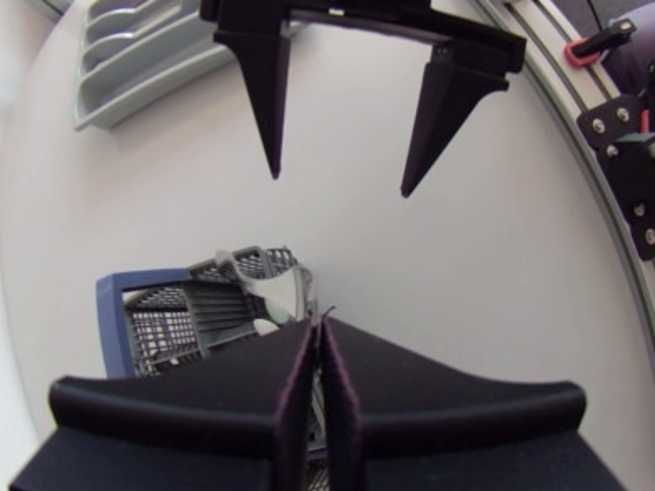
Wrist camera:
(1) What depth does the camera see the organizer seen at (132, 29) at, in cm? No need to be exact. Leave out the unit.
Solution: 49
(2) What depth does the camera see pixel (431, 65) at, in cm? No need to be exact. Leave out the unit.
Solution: 17
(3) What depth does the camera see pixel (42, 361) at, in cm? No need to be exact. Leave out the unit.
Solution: 47
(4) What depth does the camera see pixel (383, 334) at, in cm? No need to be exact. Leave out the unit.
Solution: 36
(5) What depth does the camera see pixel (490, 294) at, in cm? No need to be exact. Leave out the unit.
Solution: 34
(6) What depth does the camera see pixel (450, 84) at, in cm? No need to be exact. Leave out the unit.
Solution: 16
